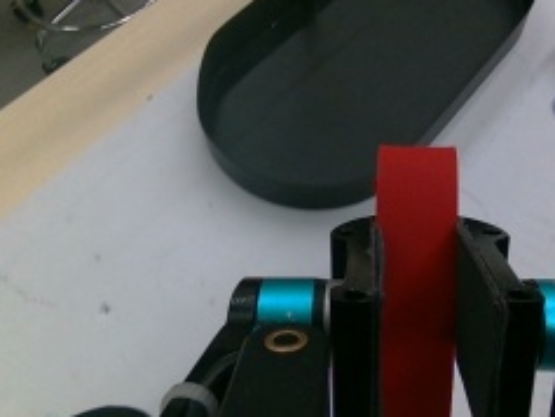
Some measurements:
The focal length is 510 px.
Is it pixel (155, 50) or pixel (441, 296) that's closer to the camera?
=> Pixel (441, 296)
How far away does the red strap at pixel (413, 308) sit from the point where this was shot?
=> 9.8 centimeters
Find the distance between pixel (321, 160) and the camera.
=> 33.6 centimeters
